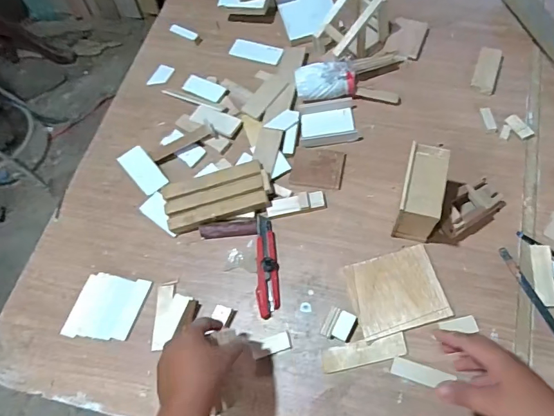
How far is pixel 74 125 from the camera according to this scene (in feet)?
6.149

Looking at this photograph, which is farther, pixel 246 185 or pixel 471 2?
pixel 471 2

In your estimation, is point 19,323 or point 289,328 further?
point 19,323

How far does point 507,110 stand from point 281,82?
1.383 ft

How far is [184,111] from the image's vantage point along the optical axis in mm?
825

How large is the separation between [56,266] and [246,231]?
312mm

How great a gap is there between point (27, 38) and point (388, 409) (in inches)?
84.02

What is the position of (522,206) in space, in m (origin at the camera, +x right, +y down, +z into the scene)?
(0.402, -0.003, 0.632)

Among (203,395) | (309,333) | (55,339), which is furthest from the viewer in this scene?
(55,339)

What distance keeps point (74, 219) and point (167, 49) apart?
387 mm

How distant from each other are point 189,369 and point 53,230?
0.429 meters

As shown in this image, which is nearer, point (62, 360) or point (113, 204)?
point (62, 360)

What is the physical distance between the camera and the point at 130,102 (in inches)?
33.75

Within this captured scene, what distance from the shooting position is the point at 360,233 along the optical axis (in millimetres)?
666

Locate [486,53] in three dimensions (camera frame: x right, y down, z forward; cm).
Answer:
(39.2, -29.0, 73.1)

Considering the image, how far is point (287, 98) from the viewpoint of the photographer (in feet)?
2.558

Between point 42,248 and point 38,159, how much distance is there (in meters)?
1.207

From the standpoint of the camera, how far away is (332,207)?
0.689 m

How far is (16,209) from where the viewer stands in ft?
5.820

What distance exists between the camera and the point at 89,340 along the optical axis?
68.1 cm

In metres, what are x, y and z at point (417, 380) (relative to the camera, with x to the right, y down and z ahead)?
(0.198, 0.242, 0.563)

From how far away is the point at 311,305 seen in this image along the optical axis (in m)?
0.639

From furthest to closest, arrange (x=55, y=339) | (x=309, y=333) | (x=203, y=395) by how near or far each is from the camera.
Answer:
1. (x=55, y=339)
2. (x=309, y=333)
3. (x=203, y=395)
